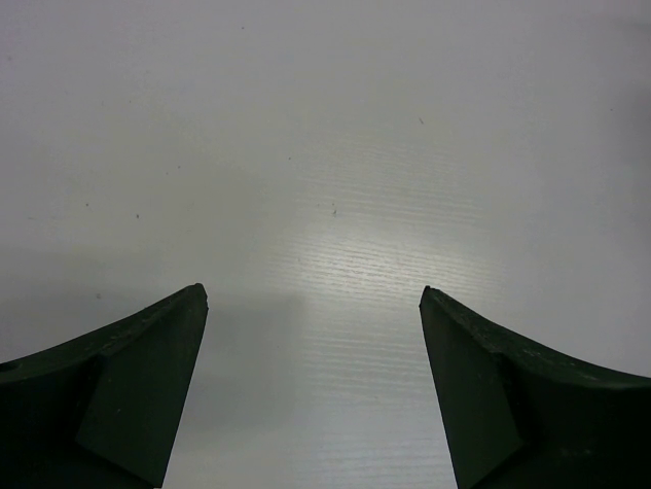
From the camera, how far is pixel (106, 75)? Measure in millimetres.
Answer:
Roughly 239 millimetres.
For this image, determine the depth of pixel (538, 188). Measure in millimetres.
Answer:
Pixel (538, 188) sits about 304 millimetres away.
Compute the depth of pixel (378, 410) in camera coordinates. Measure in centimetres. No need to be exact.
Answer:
About 26 centimetres from the camera.
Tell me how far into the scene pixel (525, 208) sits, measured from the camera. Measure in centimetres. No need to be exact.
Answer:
The camera is 30 centimetres from pixel (525, 208).
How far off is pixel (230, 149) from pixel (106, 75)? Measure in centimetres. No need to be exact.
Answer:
Straight line: 8 centimetres.
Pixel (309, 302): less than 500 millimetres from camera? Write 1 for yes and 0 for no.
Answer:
1
